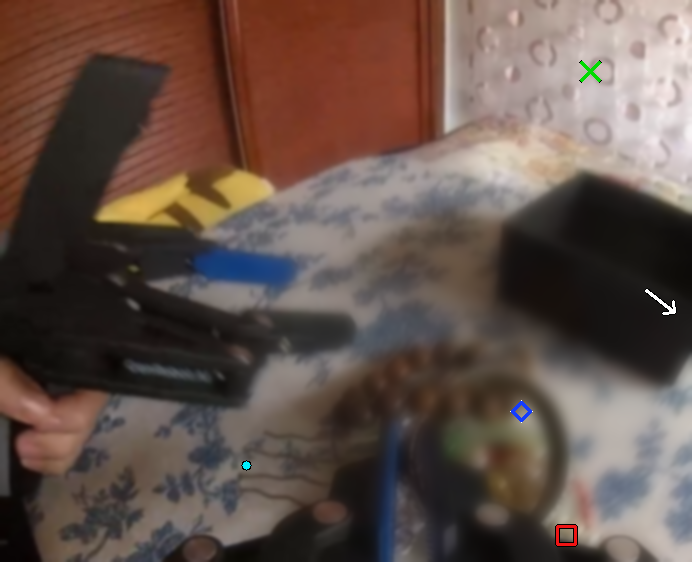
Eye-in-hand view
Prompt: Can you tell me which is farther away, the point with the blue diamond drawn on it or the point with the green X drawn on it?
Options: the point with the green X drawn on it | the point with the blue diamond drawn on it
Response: the point with the green X drawn on it

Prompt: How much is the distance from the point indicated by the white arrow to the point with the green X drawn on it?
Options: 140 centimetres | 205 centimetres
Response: 205 centimetres

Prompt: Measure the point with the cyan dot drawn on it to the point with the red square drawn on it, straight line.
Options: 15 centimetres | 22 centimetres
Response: 15 centimetres

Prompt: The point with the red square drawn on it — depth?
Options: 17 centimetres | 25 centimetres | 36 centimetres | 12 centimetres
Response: 12 centimetres

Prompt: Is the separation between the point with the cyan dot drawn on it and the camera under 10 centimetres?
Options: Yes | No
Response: No

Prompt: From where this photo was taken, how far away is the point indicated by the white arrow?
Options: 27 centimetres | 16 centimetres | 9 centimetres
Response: 16 centimetres

